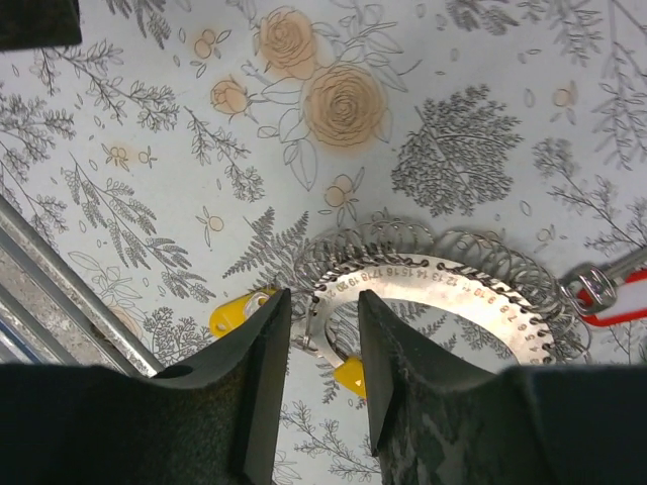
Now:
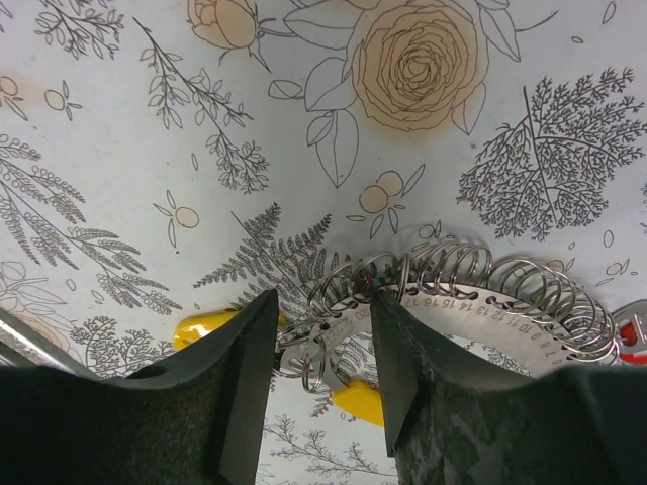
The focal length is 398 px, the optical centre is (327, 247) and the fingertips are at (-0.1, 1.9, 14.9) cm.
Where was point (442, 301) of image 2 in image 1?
[401, 270]
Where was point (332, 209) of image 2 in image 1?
[308, 207]
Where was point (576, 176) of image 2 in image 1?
[477, 161]
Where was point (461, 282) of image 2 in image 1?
[413, 252]
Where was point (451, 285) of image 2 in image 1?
[405, 255]
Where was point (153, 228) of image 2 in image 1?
[195, 234]
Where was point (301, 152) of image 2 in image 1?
[282, 169]
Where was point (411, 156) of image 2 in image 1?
[353, 162]
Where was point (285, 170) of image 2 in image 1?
[274, 183]
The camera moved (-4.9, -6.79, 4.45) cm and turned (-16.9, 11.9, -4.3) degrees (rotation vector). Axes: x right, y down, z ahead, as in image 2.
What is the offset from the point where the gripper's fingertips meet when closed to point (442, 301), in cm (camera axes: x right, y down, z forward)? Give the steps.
In image 1: (401, 270)
Lens distortion: small
Corrected for the turn = (401, 270) rotated by (16.9, -11.9, 4.3) degrees = (320, 154)
Shift in y = 154 - 301 = -147 px
Pixels from centre = 154 - 247 = -93 px
Depth = (focal length * move down - pixels from centre * move ahead) / shift = (398 * (-6.79) - (-93) * 4.45) / (-147) = (-2702.42 - (-413.85)) / (-147) = -2288.57 / (-147) = 15.6 cm
Right of the camera = (x - centre x) * depth / focal length = (442 - 327) * 15.6 / 398 = 4.5 cm
Down from the camera = (y - centre y) * depth / focal length = (301 - 247) * 15.6 / 398 = 2.1 cm
Offset = (right, down, depth) - fingertips = (4.5, 2.1, 15.6) - (-0.1, 1.9, 14.9) = (4.6, 0.2, 0.7) cm
Between the fingers? maybe
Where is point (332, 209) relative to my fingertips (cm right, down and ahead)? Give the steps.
In image 1: (308, 207)
Lens distortion: small
Corrected for the turn = (308, 207) rotated by (16.9, -11.9, 4.3) degrees = (226, 72)
Shift in y = 72 - 209 = -137 px
Pixels from centre = 72 - 247 = -175 px
Depth = (focal length * move down - pixels from centre * move ahead) / shift = (398 * (-6.79) - (-175) * 4.45) / (-137) = (-2702.42 - (-778.75)) / (-137) = -1923.67 / (-137) = 14.0 cm
Right of the camera = (x - centre x) * depth / focal length = (332 - 327) * 14.0 / 398 = 0.2 cm
Down from the camera = (y - centre y) * depth / focal length = (209 - 247) * 14.0 / 398 = -1.3 cm
Offset = (right, down, depth) - fingertips = (0.2, -1.3, 14.0) - (-0.1, 1.9, 14.9) = (0.3, -3.2, -0.9) cm
Between the fingers? no
